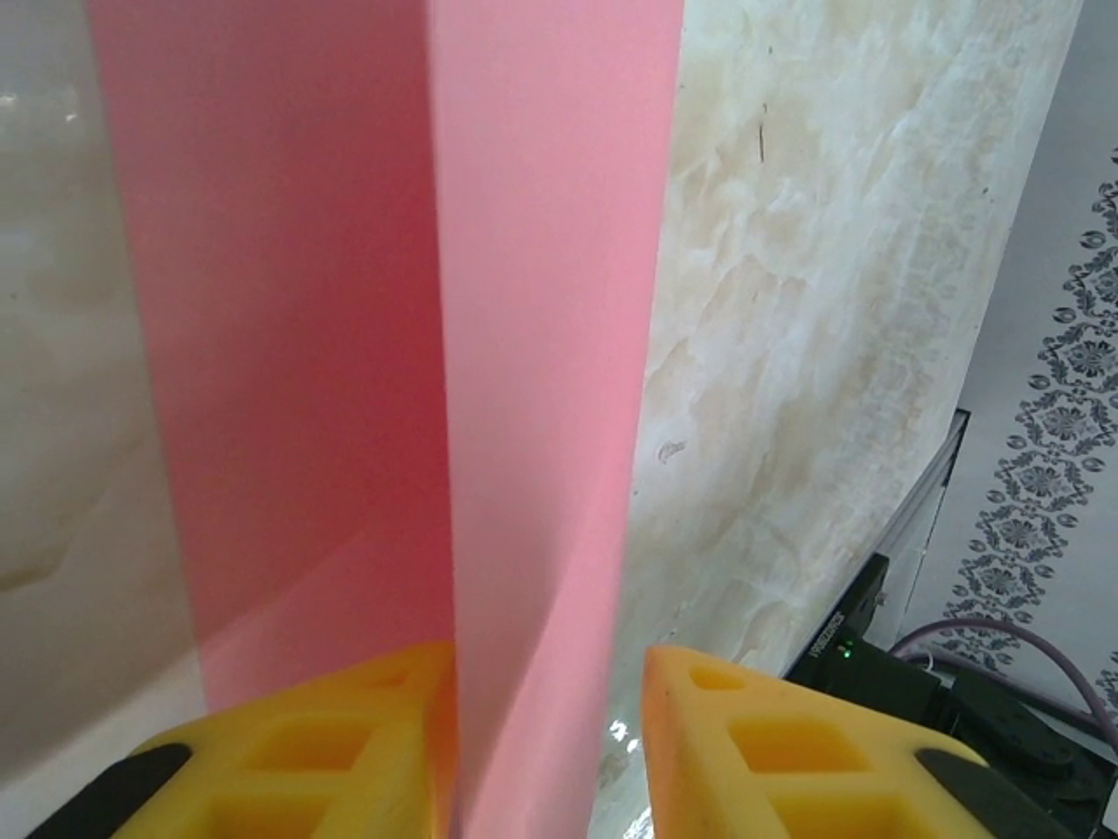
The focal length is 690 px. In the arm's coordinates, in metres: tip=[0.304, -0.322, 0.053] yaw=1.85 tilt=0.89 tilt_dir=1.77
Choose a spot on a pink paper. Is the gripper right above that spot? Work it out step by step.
Pink paper: at (269, 126)
Going straight down, the gripper lands at: (395, 571)
Error right in the picture ≈ -0.007 m
Error up in the picture ≈ 0.067 m
Picture right, in the arm's axes = (cos(yaw), sin(yaw)) = (cos(1.85), sin(1.85)) = (-0.276, 0.961)
Picture up, in the arm's axes = (-sin(yaw), cos(yaw)) = (-0.961, -0.276)
Move = error right * picture right + error up * picture up = -0.007 * (-0.276, 0.961) + 0.067 * (-0.961, -0.276) = (-0.062, -0.025) m
Goal = tip + move = (0.304, -0.322) + (-0.062, -0.025) = (0.242, -0.347) m
Length of the move = sqrt((-0.062)^2 + (-0.025)^2) = 0.067 m
Lined up (within 0.02 m)? 0.067 >= 0.02, so no
